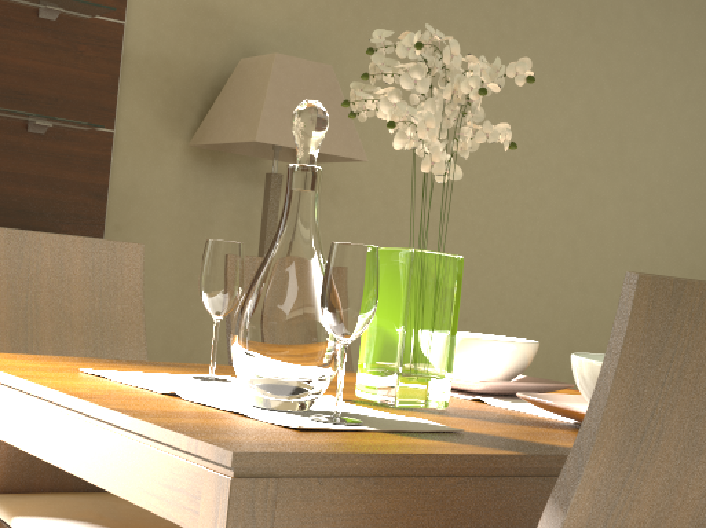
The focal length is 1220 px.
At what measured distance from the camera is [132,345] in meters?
2.67

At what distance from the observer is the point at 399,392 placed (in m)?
1.91

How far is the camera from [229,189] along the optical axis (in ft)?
16.0

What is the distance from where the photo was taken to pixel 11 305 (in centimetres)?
253

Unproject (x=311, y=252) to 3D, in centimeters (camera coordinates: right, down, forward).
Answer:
(-6, -2, 165)

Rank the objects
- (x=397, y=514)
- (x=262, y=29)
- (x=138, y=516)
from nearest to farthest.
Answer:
1. (x=397, y=514)
2. (x=138, y=516)
3. (x=262, y=29)

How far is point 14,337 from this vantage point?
2509 mm

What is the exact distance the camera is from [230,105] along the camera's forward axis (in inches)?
180

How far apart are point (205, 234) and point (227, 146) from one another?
14.1 inches

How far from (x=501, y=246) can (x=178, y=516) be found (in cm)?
453

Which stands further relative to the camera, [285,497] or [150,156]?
[150,156]

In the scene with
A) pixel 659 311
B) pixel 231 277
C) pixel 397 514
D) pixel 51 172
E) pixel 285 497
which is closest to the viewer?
pixel 659 311

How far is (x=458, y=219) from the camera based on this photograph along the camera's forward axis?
560cm

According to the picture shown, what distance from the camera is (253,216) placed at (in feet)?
16.3

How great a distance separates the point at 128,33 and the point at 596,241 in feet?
8.78

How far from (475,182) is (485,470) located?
13.9 feet

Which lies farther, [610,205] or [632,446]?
[610,205]

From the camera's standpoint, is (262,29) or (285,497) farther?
(262,29)

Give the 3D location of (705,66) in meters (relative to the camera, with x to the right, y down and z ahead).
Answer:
(1.84, -1.03, 6.55)

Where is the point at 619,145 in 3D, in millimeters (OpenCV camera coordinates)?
(1331, -592, 6202)

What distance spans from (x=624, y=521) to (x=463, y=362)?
100 cm

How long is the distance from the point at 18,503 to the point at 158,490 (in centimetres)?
108

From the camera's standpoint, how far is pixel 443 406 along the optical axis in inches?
77.3
